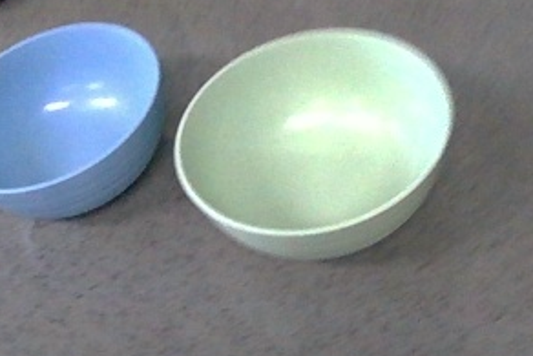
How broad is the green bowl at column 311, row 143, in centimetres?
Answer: 12.9 centimetres
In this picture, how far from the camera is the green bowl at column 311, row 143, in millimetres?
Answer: 398 millimetres
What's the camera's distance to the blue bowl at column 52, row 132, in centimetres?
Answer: 45.0 centimetres
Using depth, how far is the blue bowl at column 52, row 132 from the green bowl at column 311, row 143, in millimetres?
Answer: 164 millimetres
